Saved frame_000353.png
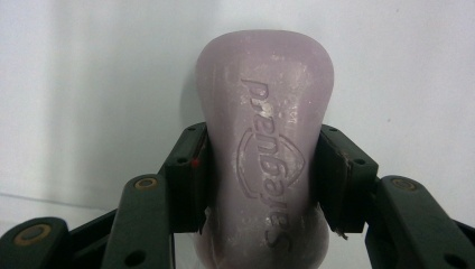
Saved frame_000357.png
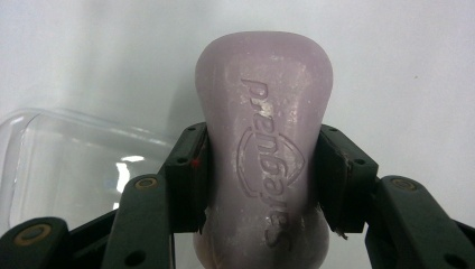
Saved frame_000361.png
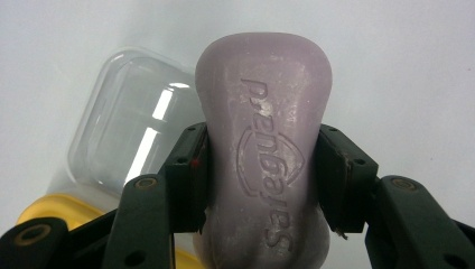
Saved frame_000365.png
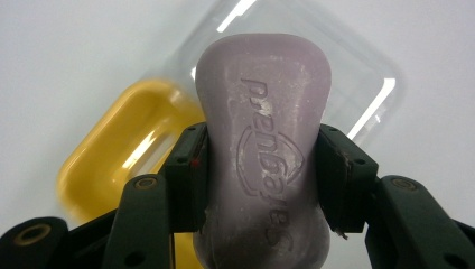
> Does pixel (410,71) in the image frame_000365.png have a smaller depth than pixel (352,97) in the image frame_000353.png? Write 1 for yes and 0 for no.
0
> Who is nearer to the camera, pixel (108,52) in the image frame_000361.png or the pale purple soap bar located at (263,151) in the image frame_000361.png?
the pale purple soap bar located at (263,151) in the image frame_000361.png
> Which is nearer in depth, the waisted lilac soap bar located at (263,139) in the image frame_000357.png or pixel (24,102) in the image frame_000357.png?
the waisted lilac soap bar located at (263,139) in the image frame_000357.png
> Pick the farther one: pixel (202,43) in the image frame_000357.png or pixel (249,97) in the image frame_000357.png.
pixel (202,43) in the image frame_000357.png
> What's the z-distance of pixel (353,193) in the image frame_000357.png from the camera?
6.8 centimetres
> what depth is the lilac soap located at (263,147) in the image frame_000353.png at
6.8 centimetres
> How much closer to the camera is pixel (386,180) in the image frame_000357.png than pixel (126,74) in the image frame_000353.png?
5.0 centimetres
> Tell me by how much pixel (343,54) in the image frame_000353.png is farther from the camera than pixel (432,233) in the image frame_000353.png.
6.4 centimetres
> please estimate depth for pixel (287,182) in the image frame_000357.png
6.8 centimetres
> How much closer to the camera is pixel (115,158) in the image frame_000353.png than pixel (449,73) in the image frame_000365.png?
3.8 centimetres
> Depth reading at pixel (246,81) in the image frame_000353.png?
6.7 centimetres
